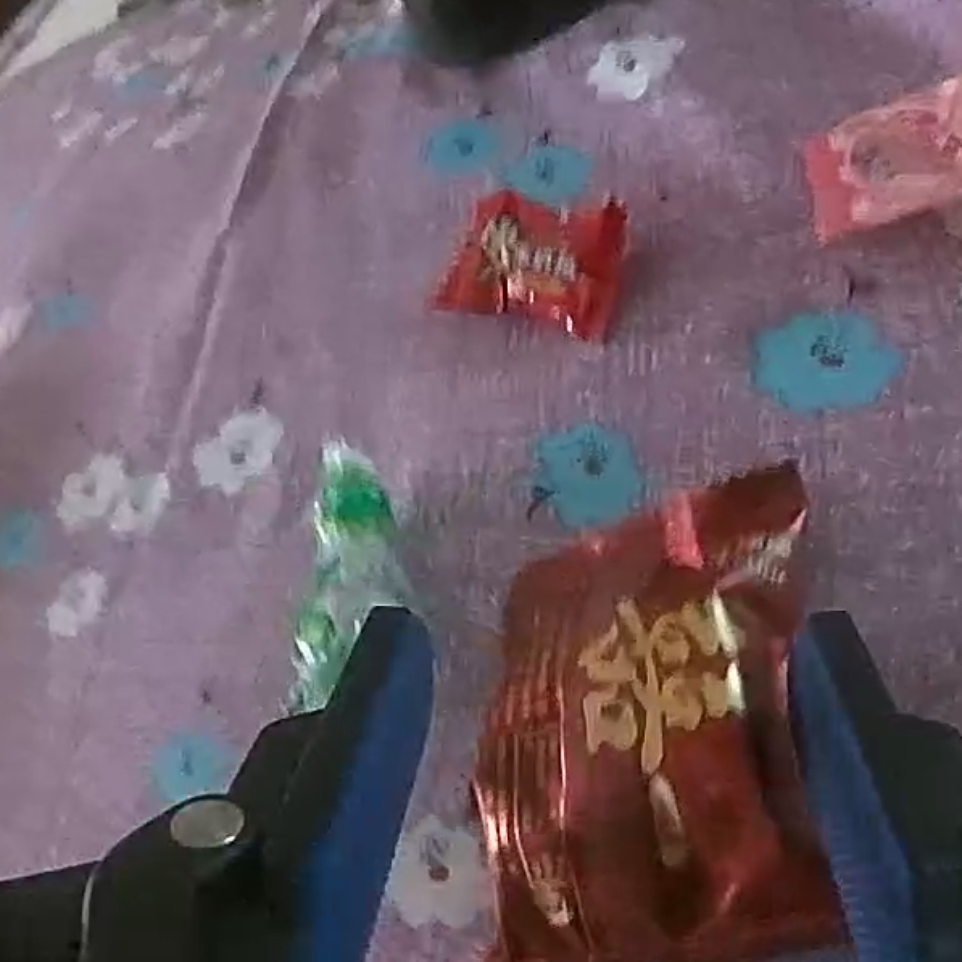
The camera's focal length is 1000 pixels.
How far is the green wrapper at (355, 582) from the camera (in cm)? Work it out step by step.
Actual size ≈ 1.7 cm
Edge pixels: (313, 576), (410, 591)
Size in pixels = sqrt((410 - 313)^2 + (591 - 576)^2) = 98 px
Depth = focal length * actual size / size in pixels = 1000 * 1.7 / 98 = 17.3 cm
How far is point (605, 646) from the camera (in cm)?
11.6
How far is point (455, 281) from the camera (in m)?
0.208
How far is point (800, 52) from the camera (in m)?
0.219
